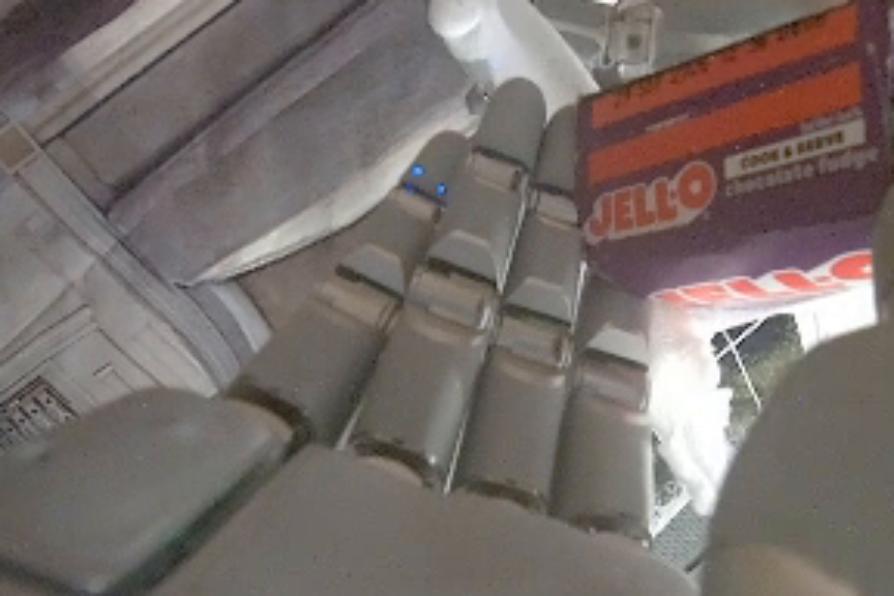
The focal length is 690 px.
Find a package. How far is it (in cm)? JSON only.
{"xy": [734, 150], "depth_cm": 11.8}
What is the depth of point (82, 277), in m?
0.524
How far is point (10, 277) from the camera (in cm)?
51.2
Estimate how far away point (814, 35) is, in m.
0.114
